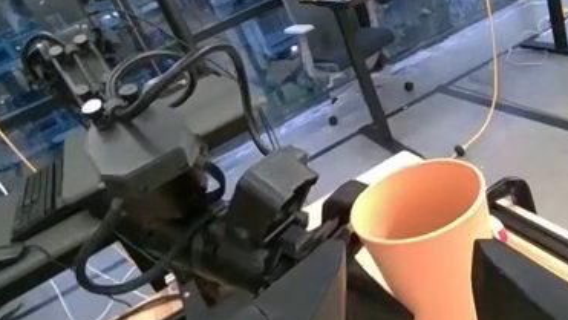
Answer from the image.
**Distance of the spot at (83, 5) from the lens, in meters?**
1.200 m

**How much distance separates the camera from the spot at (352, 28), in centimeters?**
299.7 cm

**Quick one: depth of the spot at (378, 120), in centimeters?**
323.1 cm

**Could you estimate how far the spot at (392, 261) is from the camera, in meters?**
0.301 m

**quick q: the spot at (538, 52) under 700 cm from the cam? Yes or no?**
yes

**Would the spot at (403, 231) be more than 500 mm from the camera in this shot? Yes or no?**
no

